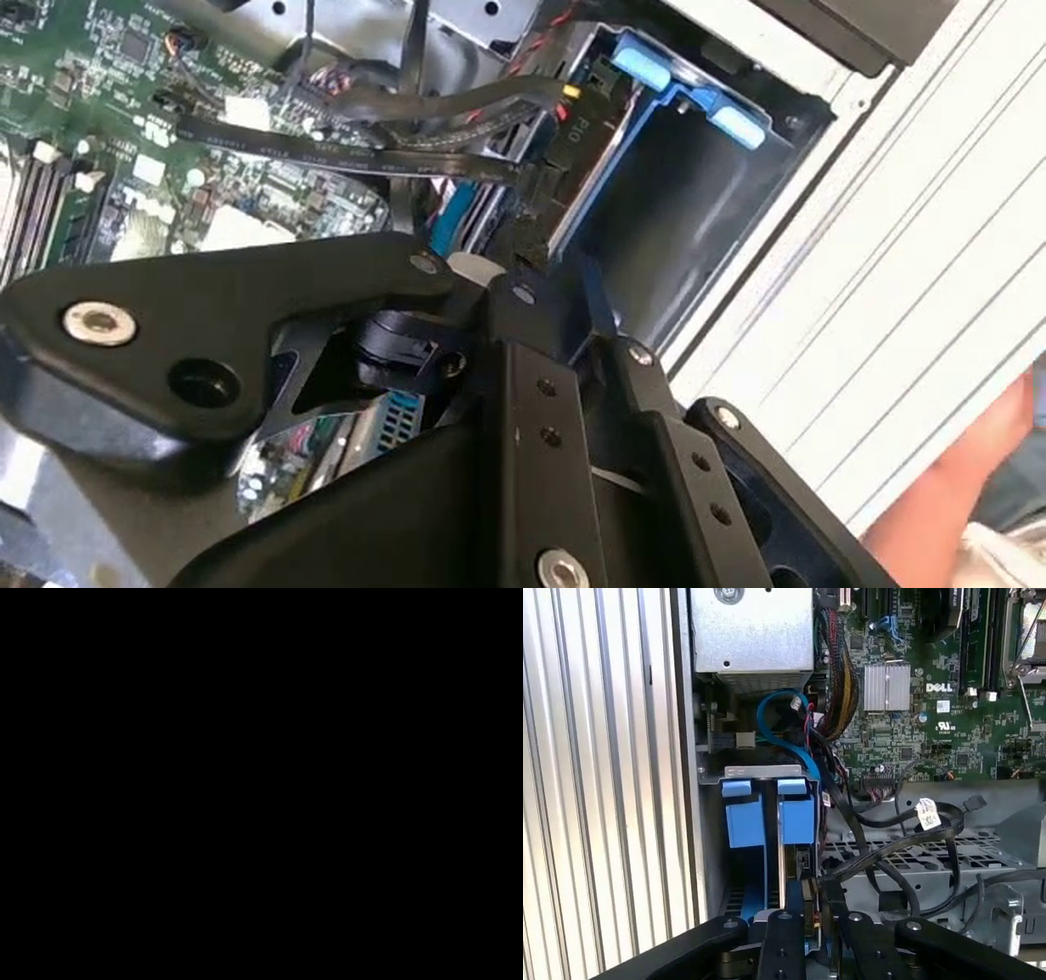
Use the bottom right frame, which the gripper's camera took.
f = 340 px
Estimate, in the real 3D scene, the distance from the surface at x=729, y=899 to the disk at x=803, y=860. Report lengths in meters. 0.101 metres.
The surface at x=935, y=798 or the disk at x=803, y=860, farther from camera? The surface at x=935, y=798.
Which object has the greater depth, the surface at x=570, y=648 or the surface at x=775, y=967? The surface at x=570, y=648.
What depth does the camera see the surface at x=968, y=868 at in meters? 0.270 metres.
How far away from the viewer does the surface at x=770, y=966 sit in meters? 0.081 metres.
